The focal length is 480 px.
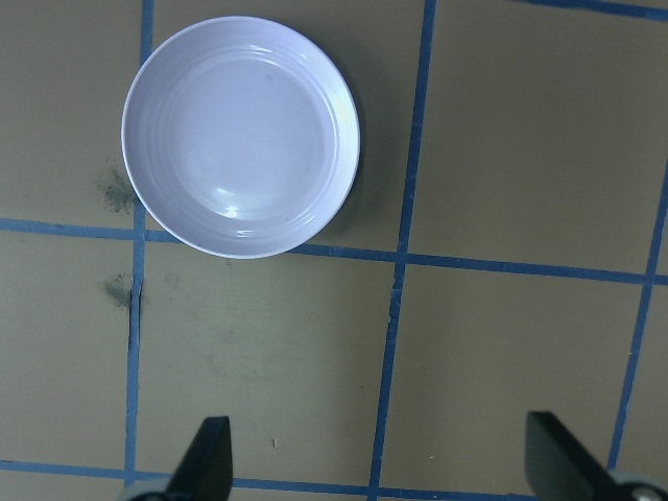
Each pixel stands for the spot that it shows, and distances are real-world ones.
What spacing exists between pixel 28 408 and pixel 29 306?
0.10m

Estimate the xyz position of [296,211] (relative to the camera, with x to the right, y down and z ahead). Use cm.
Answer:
(-3.9, -3.3, 43.8)

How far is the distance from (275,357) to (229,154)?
0.637ft

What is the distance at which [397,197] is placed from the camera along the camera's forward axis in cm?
44.4

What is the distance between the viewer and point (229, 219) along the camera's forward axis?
43.8 centimetres

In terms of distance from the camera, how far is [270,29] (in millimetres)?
399

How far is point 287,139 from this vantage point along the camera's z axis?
43.1 centimetres

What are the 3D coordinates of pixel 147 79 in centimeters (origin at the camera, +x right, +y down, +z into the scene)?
(-16.0, -13.9, 40.0)

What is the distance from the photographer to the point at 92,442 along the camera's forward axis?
1.538ft

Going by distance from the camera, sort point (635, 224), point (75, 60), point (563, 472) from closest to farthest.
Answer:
point (563, 472), point (75, 60), point (635, 224)

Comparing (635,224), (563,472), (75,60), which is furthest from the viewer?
(635,224)

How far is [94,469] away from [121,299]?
177 millimetres

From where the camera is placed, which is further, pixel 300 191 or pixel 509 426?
pixel 509 426

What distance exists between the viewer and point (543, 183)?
44.7 cm

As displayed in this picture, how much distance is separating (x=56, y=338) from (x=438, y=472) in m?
0.39

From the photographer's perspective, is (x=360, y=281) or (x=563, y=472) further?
(x=360, y=281)

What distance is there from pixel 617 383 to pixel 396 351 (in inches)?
8.87

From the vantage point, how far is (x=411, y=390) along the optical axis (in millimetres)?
472

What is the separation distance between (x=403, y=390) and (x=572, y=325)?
17.6cm

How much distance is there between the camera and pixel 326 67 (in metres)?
0.41

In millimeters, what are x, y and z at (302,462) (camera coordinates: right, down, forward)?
(-38, 214, 480)

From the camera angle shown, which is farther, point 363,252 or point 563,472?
point 363,252

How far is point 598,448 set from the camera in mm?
488
